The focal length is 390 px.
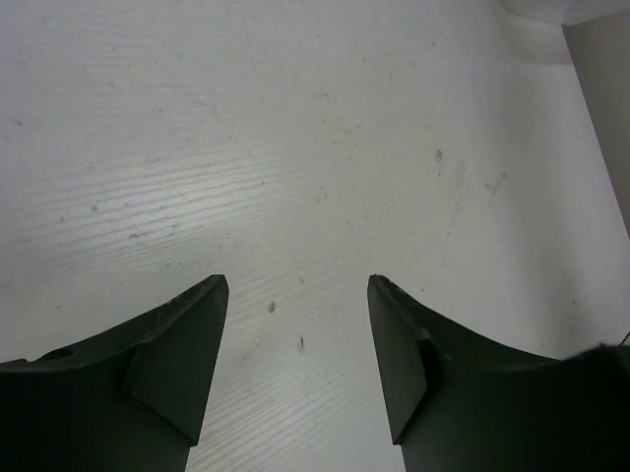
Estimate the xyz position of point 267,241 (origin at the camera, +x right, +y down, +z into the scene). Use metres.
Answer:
(-0.022, 0.000, 0.214)

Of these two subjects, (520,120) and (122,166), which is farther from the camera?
(520,120)

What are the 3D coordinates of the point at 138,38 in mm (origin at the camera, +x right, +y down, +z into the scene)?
(-86, -103, 193)

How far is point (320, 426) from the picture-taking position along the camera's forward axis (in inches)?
8.39

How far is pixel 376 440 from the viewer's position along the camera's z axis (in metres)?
0.232

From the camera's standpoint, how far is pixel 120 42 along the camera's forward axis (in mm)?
188

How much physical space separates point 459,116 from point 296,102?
179 millimetres

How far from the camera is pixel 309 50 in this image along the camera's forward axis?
0.843ft

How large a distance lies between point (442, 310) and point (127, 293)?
0.218 m

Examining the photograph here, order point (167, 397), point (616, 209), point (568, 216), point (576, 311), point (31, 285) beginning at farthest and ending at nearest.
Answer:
point (616, 209) > point (568, 216) > point (576, 311) > point (31, 285) > point (167, 397)

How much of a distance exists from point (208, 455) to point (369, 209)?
17.3 centimetres

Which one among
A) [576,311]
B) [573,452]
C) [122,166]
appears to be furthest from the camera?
[576,311]

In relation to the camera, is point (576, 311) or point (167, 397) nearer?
point (167, 397)

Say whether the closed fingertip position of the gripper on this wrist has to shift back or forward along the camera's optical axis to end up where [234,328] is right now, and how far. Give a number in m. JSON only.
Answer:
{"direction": "forward", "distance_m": 0.046}

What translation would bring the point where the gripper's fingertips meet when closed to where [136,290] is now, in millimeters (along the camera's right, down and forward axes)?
(-73, 6, 23)

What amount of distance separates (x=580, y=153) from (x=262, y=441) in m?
0.529

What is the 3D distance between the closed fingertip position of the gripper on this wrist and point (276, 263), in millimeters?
67

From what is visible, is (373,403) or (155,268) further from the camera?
(373,403)

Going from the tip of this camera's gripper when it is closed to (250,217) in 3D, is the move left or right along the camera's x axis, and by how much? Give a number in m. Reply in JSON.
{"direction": "left", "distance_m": 0.027}

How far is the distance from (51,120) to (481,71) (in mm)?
381

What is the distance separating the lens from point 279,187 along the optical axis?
0.225 m

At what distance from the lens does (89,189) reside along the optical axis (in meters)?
0.169

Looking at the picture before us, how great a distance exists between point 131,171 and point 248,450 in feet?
0.482

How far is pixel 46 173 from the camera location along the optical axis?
0.529 ft

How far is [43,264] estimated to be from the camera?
0.155 metres

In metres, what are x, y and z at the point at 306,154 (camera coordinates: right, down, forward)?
(-0.001, -0.054, 0.240)

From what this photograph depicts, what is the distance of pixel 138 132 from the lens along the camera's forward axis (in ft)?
0.607
